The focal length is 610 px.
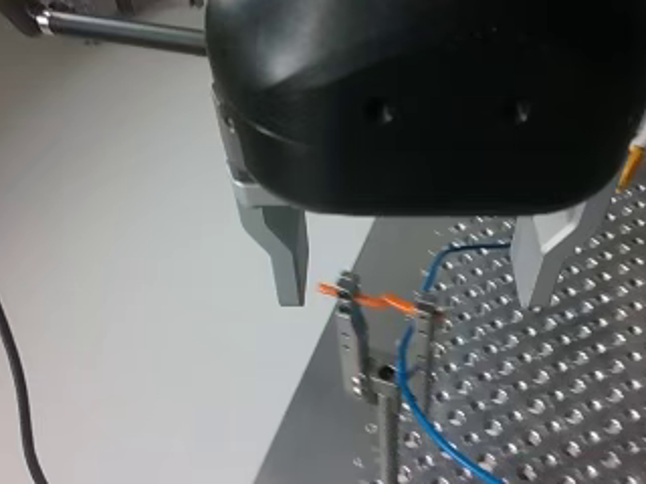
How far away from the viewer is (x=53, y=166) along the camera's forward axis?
1.62m

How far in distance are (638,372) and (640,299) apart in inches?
2.25

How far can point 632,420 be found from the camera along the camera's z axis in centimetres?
32.2

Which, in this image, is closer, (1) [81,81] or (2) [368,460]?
(2) [368,460]

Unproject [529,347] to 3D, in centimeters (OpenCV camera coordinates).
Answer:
(12.4, 6.4, 35.8)

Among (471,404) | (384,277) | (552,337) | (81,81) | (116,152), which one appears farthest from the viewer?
(81,81)

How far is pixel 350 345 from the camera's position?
8.11 inches

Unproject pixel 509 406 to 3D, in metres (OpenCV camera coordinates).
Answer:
(0.104, 0.092, 0.333)

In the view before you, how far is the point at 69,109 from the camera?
181.6cm

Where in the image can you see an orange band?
[368,299]

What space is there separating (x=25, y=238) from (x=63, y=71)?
774mm

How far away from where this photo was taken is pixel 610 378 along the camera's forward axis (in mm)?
339

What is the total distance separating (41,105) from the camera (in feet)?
6.05

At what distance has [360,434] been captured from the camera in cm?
33.0

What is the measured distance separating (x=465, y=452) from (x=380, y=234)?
0.17m

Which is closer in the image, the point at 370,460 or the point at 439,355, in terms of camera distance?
the point at 370,460

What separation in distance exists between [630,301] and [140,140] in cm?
149.8

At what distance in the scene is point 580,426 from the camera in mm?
320

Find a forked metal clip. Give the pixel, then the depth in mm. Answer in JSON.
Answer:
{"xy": [352, 349], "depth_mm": 207}
